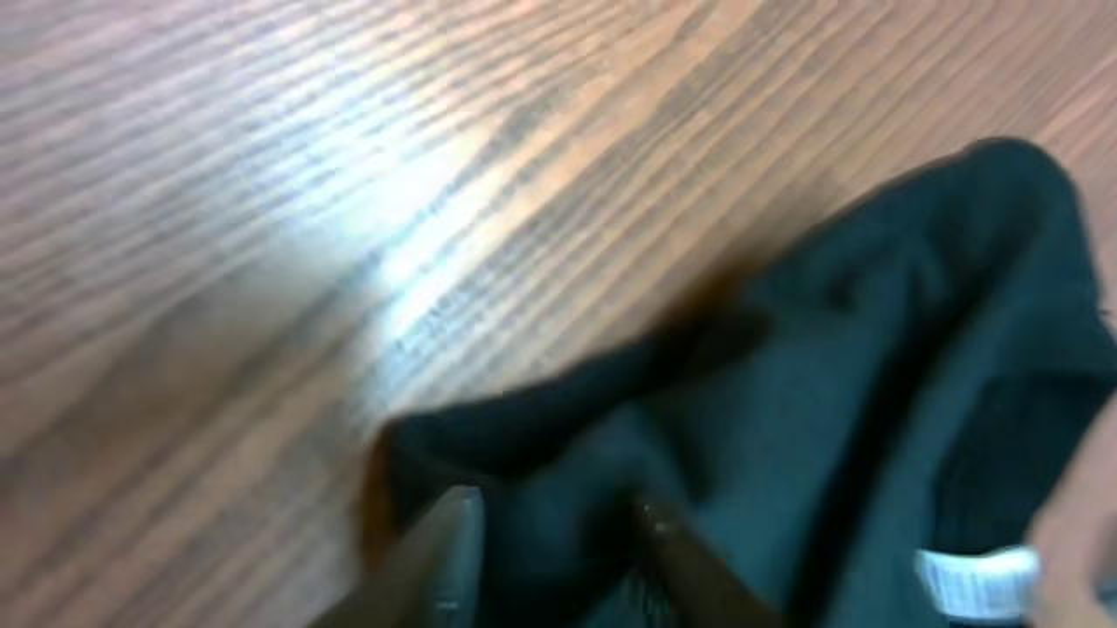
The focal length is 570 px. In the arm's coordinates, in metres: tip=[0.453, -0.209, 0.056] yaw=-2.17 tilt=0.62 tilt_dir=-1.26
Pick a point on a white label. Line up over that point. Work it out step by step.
White label: at (979, 585)
Where the gripper would land: (466, 446)
Gap right in the image ≈ 0.184 m
Gap up in the image ≈ -0.060 m
Image right, in the arm's axes = (cos(yaw), sin(yaw)) = (cos(-2.17), sin(-2.17)) = (-0.564, -0.826)
Image up, in the arm's axes = (-sin(yaw), cos(yaw)) = (0.826, -0.564)
Move = gap right · image right + gap up · image up = 0.184 · (-0.564, -0.826) + (-0.060) · (0.826, -0.564) = (-0.153, -0.118) m
Goal = tip + move = (0.453, -0.209) + (-0.153, -0.118) = (0.300, -0.327) m
Length of the move = √((-0.153)² + (-0.118)²) = 0.193 m
Already lined up (within 0.02 m)? 0.193 ≥ 0.02, so no
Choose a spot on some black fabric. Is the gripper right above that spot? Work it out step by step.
Black fabric: at (856, 419)
Where the gripper would land: (466, 446)
Gap right in the image ≈ 0.104 m
Gap up in the image ≈ 0.007 m
Image right, in the arm's axes = (cos(yaw), sin(yaw)) = (cos(-2.17), sin(-2.17)) = (-0.564, -0.826)
Image up, in the arm's axes = (-sin(yaw), cos(yaw)) = (0.826, -0.564)
Move = gap right · image right + gap up · image up = 0.104 · (-0.564, -0.826) + 0.007 · (0.826, -0.564) = (-0.053, -0.090) m
Goal = tip + move = (0.453, -0.209) + (-0.053, -0.090) = (0.400, -0.299) m
Length of the move = √((-0.053)² + (-0.090)²) = 0.104 m
Lined up (within 0.02 m)? 0.104 ≥ 0.02, so no
